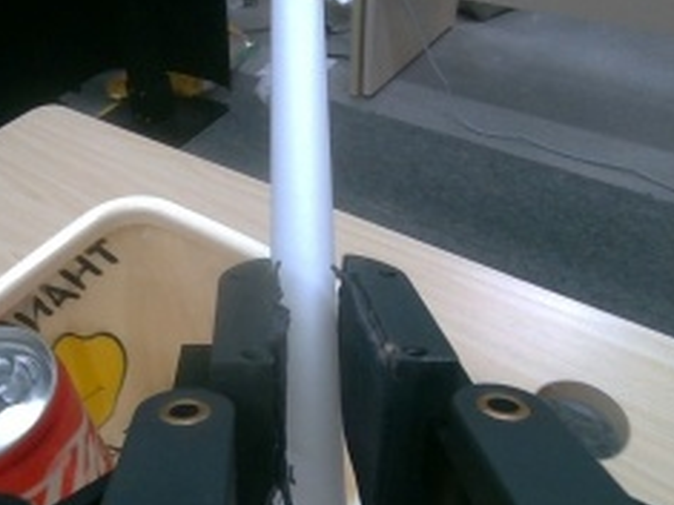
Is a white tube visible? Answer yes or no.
Yes.
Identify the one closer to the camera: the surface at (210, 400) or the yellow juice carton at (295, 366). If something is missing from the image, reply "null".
null
